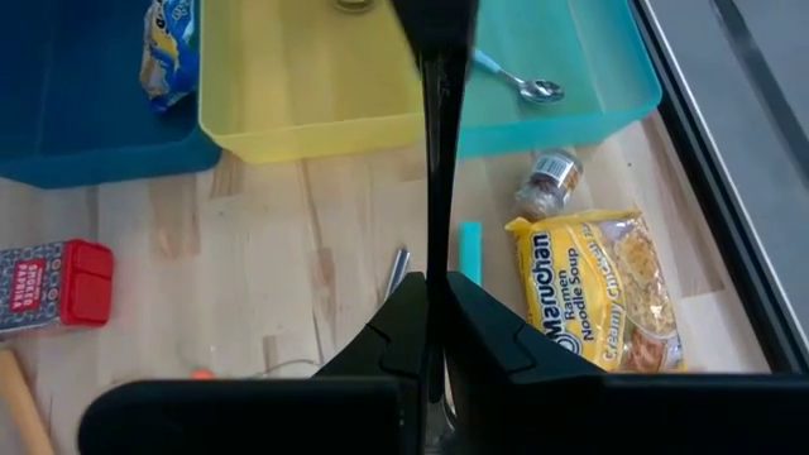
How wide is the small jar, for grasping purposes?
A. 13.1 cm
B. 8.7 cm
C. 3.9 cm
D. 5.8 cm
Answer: C
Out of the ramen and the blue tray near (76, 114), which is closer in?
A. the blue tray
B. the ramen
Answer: B
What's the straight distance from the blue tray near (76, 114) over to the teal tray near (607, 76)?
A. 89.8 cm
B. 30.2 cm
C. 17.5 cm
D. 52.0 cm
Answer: D
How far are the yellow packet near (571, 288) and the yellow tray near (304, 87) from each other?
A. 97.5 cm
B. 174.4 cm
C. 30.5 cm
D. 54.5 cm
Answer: C
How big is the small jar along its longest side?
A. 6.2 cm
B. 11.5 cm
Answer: A
